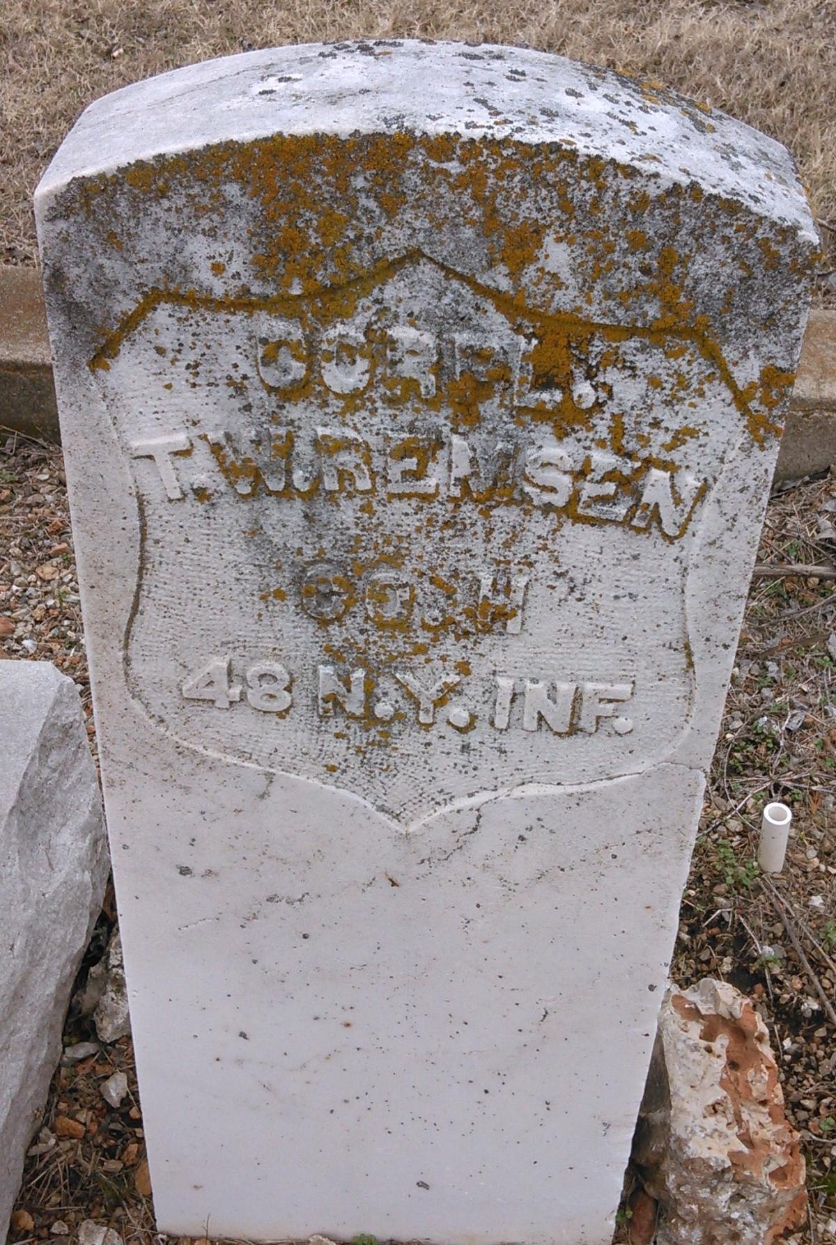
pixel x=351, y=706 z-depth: 85 cm
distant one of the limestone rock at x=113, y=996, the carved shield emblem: the limestone rock
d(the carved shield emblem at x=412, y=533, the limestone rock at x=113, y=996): 50 cm
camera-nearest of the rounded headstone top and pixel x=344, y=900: the rounded headstone top
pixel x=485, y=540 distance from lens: 79 cm
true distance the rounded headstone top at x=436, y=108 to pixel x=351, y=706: 28 cm
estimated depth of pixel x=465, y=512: 78 cm
